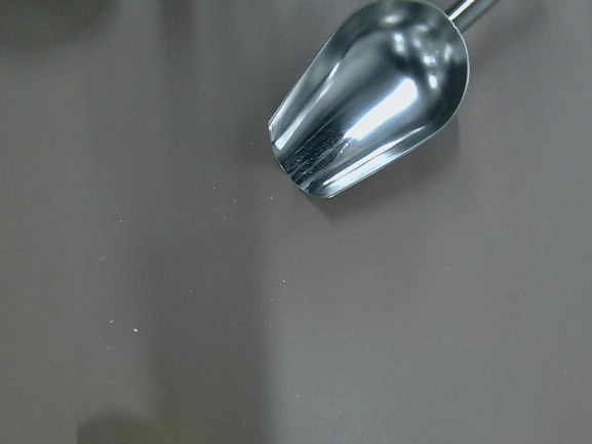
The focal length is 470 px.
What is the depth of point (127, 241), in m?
0.36
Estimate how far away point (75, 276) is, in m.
0.36
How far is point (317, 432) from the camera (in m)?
0.35
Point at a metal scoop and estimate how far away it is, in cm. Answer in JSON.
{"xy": [386, 82], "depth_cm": 32.1}
